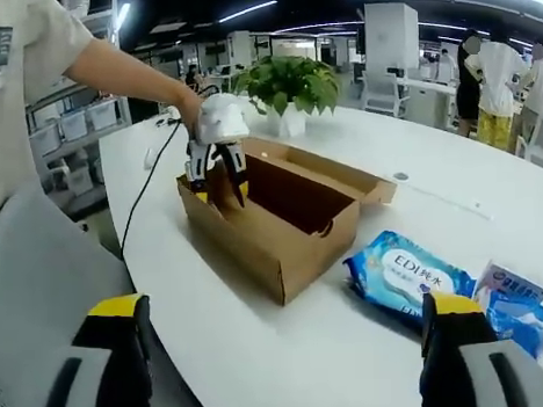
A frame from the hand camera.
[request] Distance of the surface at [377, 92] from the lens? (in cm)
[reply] 260 cm
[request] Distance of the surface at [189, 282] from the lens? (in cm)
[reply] 34 cm
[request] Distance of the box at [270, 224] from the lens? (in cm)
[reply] 44 cm
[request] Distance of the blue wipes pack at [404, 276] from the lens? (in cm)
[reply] 27 cm
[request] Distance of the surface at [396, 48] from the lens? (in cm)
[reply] 403 cm
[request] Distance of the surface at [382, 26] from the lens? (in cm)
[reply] 398 cm
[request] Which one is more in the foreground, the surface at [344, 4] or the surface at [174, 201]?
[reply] The surface at [174, 201]
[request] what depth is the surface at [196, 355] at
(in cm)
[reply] 24 cm
